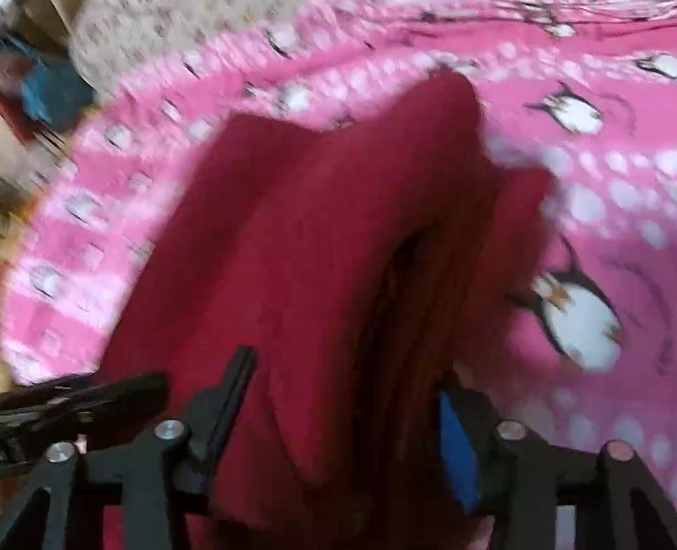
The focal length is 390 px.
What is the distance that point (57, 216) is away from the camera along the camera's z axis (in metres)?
0.511

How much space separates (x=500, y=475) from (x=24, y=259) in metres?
0.714

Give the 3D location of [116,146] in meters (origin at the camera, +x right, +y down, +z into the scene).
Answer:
(-0.382, -0.218, 0.553)

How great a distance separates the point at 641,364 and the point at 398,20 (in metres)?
0.346

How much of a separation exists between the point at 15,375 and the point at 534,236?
0.731m

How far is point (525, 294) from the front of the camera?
14.8cm

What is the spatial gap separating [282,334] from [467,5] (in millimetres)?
321

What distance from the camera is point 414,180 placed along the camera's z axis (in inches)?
4.00

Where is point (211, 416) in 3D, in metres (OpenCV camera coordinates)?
(-0.031, 0.035, 0.086)

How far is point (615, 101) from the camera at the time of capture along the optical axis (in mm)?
176

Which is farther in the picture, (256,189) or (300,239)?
(256,189)

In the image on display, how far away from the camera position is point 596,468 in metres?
0.065

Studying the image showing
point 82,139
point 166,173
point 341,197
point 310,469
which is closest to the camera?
point 310,469

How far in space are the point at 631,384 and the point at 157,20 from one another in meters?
0.777

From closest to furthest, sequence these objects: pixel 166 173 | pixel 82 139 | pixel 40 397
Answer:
pixel 40 397 < pixel 166 173 < pixel 82 139

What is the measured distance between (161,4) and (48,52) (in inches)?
32.27

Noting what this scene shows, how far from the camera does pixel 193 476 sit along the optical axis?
68 millimetres

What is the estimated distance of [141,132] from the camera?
1.829 ft

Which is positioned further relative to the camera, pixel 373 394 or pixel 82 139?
pixel 82 139

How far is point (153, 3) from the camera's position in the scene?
493 mm

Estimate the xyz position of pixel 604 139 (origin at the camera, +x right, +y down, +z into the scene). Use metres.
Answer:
(0.150, -0.074, 0.167)

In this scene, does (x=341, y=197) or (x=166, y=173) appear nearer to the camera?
(x=341, y=197)

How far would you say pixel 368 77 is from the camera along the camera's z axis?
13.40 inches
